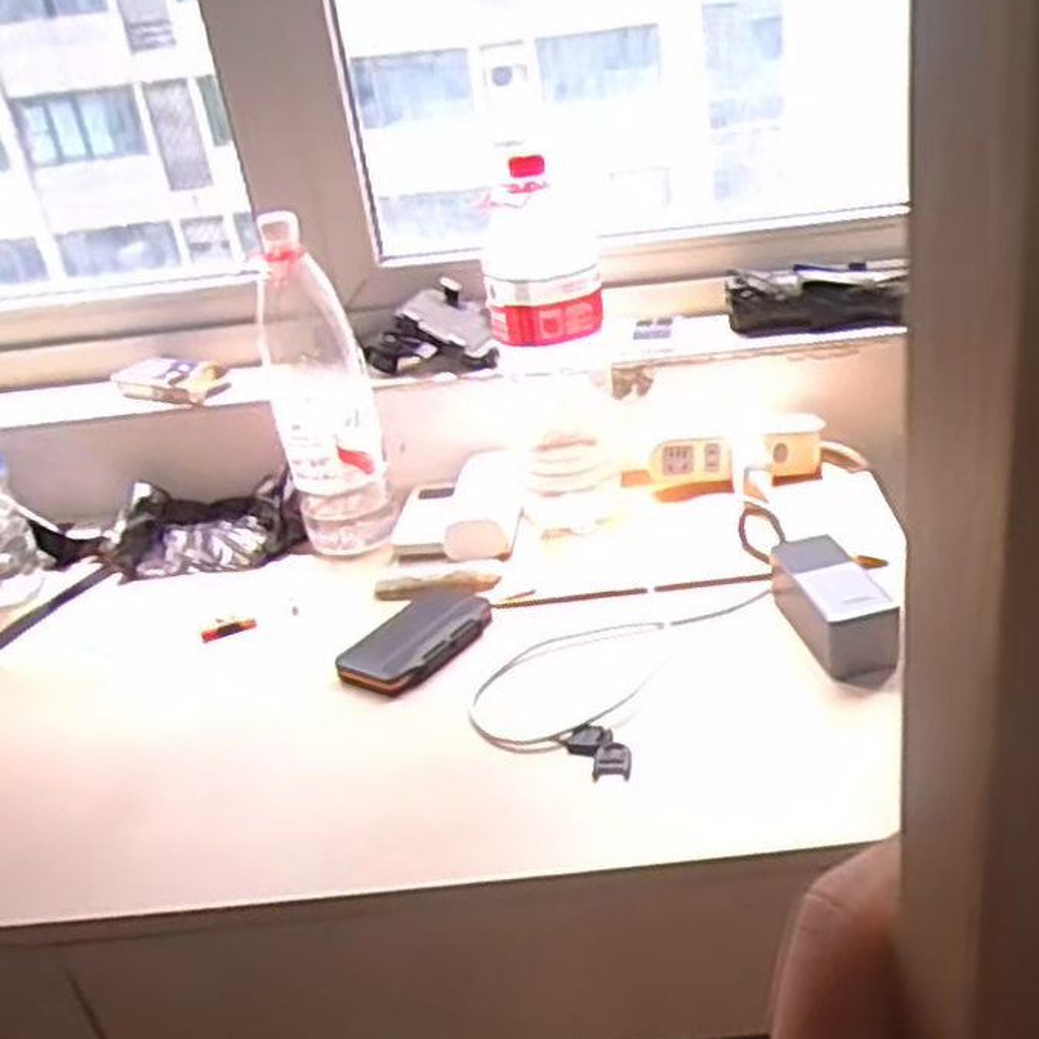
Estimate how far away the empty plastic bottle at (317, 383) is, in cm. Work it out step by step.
Endpoints: (275, 212), (360, 557)
Actual size ≈ 33.7 cm
Size in pixels = √((360 − 275)² + (557 − 212)²) = 355 px
Focal length ≈ 1070 px
Distance from the camera = focal length × actual size / size in pixels = 1070 × 33.7 / 355 = 101.6 cm
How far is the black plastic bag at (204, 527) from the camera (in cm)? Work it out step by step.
Endpoints: (104, 541), (301, 522)
Actual size ≈ 20.4 cm
Size in pixels = √((301 − 104)² + (541 − 522)²) = 198 px
Distance from the camera = focal length × actual size / size in pixels = 1070 × 20.4 / 198 = 110.2 cm
